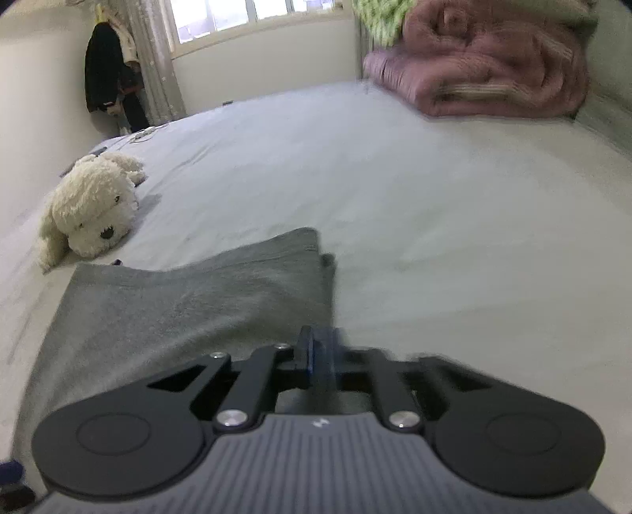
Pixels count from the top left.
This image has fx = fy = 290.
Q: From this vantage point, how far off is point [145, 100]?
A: It's roughly 166.2 centimetres from the lens.
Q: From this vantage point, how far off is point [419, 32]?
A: It's roughly 43.7 centimetres from the lens.
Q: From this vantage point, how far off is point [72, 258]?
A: It's roughly 31.5 centimetres from the lens.
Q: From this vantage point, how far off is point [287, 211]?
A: It's roughly 29.5 centimetres from the lens.
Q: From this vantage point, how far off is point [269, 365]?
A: It's roughly 8.1 centimetres from the lens.
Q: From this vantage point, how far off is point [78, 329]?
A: It's roughly 17.4 centimetres from the lens.
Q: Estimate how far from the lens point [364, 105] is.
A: Around 63.8 centimetres.
